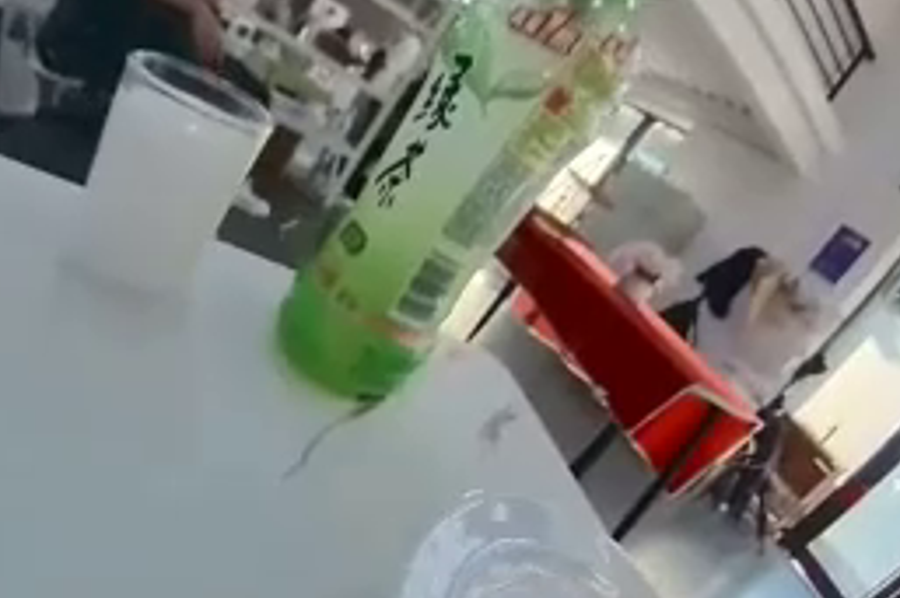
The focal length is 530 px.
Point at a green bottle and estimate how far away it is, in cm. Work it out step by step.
Position in the image: (460, 162)
Edges: (415, 101), (549, 178)
Size in pixels = sqrt((549 - 415)**2 + (178 - 101)**2) = 155 px
True size ~ 5.4 cm
Depth = focal length * true size / size in pixels = 530 * 5.4 / 155 = 18.5 cm
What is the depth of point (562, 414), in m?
2.45
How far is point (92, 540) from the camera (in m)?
0.12
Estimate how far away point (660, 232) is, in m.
4.52
